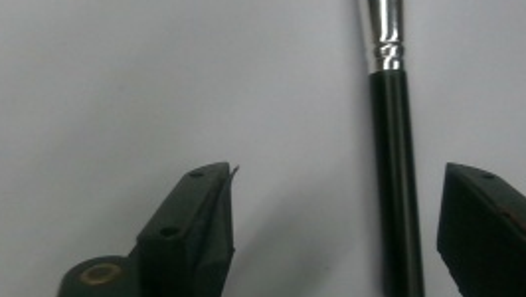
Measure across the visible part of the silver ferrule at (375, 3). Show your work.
Actual span ≈ 1.4 cm
Endpoints: (359, 5), (403, 1)
Span in the image = √((403 − 359)² + (5 − 1)²) = 44 px
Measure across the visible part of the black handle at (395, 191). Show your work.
Actual span ≈ 1.0 cm
Endpoints: (381, 192), (414, 190)
Span in the image = √((414 − 381)² + (192 − 190)²) = 33 px
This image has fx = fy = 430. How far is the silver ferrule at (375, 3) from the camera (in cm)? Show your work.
Depth = focal length × actual span ÷ span in the image = 430 × 1.4 ÷ 44 = 13.7 cm
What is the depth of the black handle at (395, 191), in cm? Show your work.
Depth = focal length × actual span ÷ span in the image = 430 × 1.0 ÷ 33 = 13.0 cm
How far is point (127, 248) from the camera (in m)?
0.125
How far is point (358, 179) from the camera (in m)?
0.140
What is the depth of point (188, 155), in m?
0.130
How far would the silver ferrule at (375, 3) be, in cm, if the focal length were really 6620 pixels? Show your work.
Depth = focal length × actual span ÷ span in the image = 6620 × 1.4 ÷ 44 = 210.6 cm
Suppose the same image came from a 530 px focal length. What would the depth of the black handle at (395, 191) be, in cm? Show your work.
Depth = focal length × actual span ÷ span in the image = 530 × 1.0 ÷ 33 = 16.1 cm
